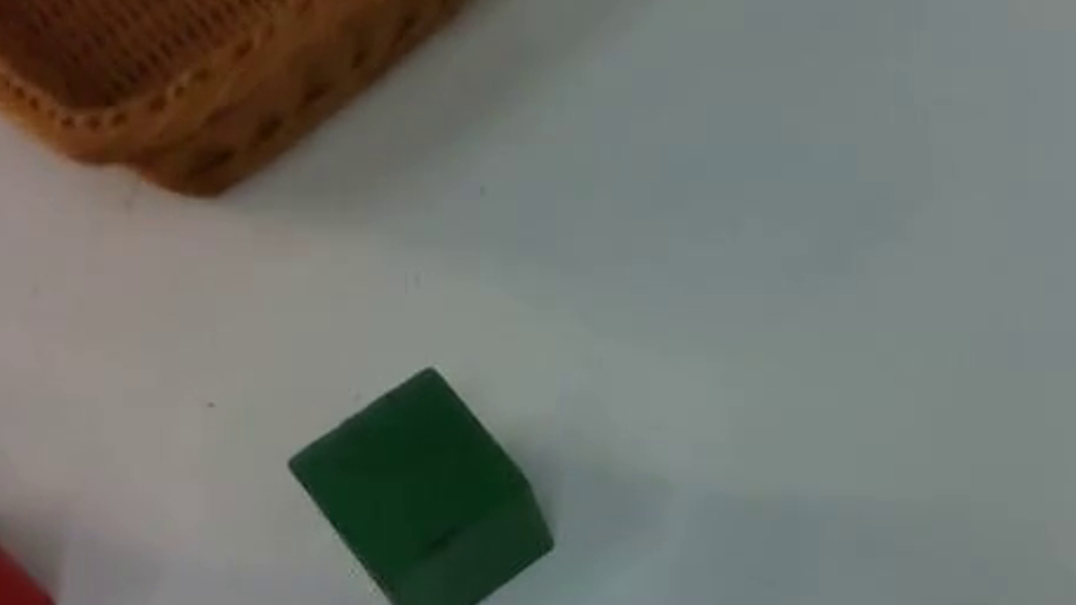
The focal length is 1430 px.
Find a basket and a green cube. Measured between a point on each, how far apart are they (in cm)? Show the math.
Basket: at (182, 22), depth ≈ 51.6 cm
Green cube: at (410, 481), depth ≈ 39.0 cm
Gap in the image plane ≈ 19.7 cm
Depth gap = 51.6 − 39.0 = 12.6 cm
Straight-line distance = √(gap in the image plane² + depth gap²) = √(19.7² + 12.6²) = 23.4 cm
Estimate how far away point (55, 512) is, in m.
0.444
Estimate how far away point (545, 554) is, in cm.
43.3
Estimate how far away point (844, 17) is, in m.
0.522
